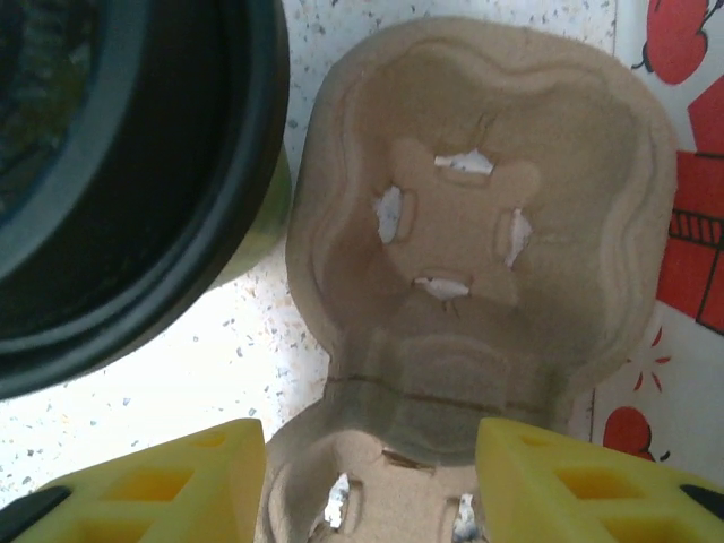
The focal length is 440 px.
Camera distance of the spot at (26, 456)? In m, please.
About 0.161 meters.
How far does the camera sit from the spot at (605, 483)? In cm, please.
About 7.0 centimeters.
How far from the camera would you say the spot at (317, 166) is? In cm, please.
About 12.0 centimeters.
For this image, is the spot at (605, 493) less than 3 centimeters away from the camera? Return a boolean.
False
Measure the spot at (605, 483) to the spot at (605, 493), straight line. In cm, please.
About 0.2 centimeters.
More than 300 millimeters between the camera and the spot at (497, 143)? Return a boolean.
False
